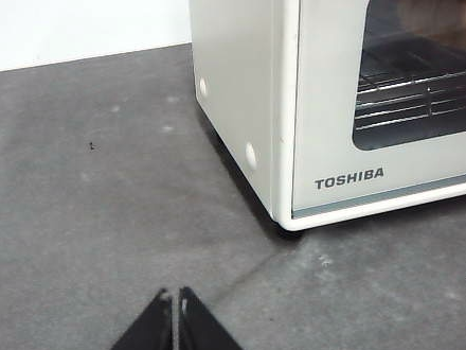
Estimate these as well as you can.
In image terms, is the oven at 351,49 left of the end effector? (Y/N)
N
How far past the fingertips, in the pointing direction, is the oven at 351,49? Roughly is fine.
12 cm
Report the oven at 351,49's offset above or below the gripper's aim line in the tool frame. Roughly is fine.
5 cm up
